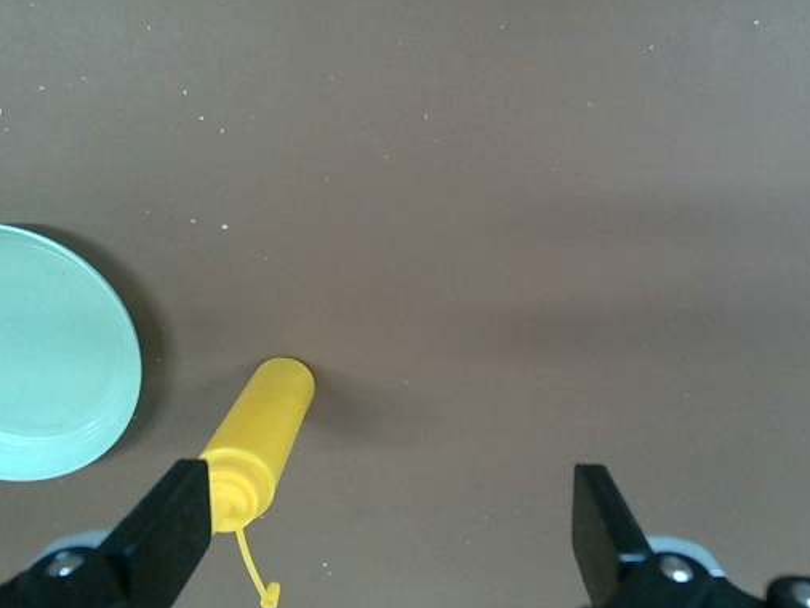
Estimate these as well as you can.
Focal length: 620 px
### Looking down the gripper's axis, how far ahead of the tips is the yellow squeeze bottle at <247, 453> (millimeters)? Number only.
176

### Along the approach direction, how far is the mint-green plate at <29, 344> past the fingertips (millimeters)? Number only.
294

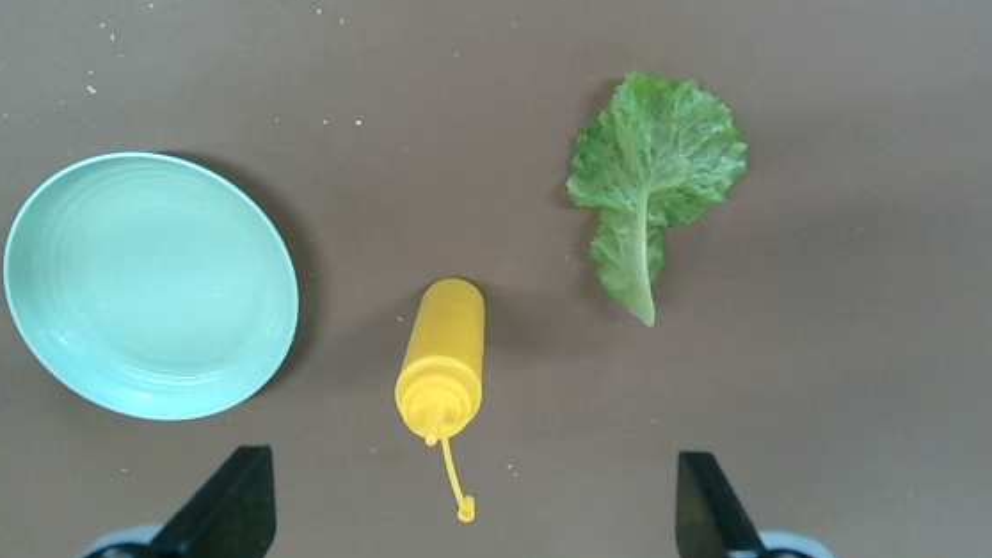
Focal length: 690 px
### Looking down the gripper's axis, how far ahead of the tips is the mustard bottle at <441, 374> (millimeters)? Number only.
197

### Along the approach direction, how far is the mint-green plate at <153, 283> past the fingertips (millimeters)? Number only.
330

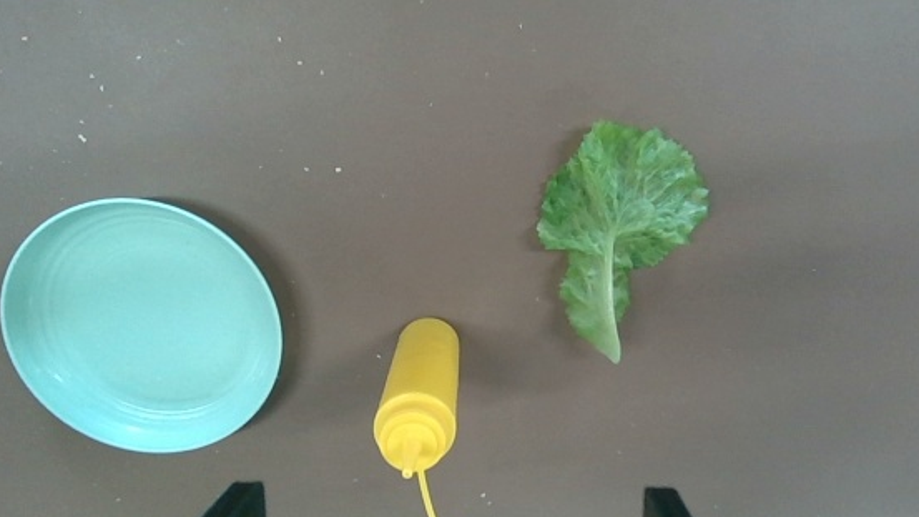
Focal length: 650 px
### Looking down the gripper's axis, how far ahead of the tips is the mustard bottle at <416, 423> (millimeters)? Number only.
187

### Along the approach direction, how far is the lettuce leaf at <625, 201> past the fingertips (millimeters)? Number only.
309

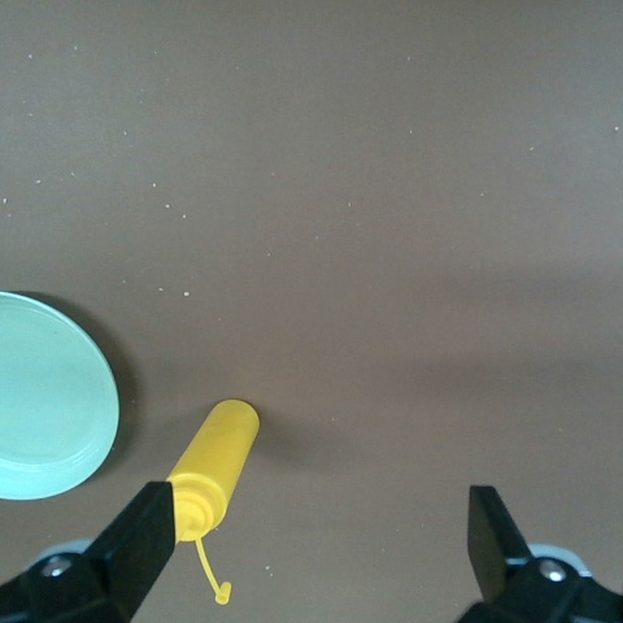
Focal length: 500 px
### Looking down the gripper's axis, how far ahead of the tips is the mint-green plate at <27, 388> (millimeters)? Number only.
294

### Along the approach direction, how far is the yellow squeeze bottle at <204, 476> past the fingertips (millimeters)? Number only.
177

